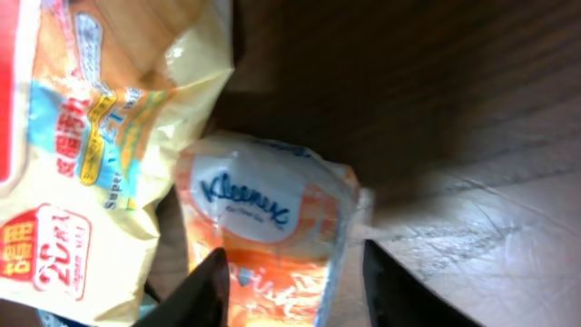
forward end effector travel left to the yellow snack bag located at <82, 136>:
1.8 centimetres
the yellow snack bag located at <82, 136> side relative to gripper (left/right):
left
the pack located at <272, 227> alignment move from the gripper axis:
0.4 centimetres left, 1.8 centimetres up
